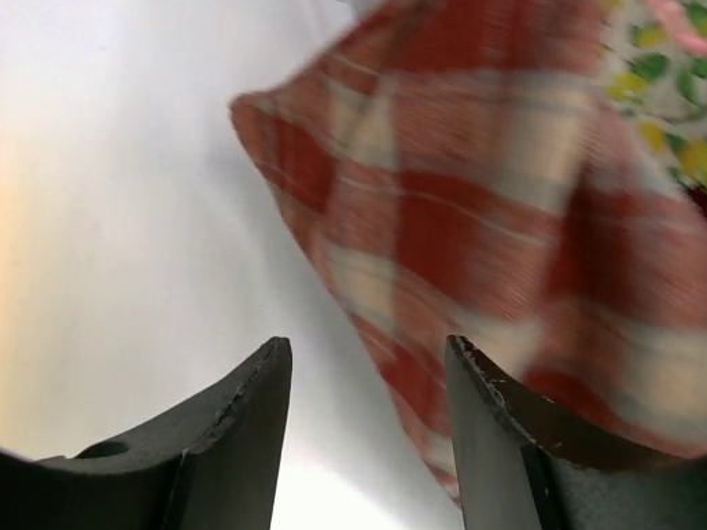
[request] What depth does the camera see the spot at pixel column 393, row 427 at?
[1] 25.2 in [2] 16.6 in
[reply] 2
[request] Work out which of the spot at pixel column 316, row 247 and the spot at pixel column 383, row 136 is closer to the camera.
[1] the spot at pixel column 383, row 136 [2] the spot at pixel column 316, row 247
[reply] 1
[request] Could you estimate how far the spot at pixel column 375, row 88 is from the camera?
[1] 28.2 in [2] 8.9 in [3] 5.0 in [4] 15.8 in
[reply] 2
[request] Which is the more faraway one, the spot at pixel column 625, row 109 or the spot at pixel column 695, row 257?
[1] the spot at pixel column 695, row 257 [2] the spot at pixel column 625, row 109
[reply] 2
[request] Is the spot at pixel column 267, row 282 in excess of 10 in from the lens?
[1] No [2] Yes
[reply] 2
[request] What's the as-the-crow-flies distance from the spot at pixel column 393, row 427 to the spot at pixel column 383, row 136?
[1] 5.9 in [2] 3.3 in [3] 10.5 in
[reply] 3
